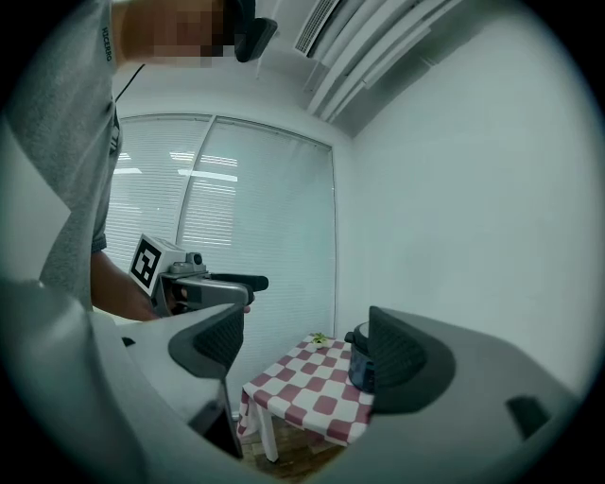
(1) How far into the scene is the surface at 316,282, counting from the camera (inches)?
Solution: The camera is 38.4 in from the surface at 316,282.
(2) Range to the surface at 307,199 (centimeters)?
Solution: I'd estimate 103.4 cm.
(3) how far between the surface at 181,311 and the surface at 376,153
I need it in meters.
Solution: ~1.458 m
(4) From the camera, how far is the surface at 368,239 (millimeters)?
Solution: Maybe 1116 mm.
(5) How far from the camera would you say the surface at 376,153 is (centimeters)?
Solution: The surface at 376,153 sits about 104.5 cm away.
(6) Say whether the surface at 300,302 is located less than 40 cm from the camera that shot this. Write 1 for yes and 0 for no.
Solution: 0
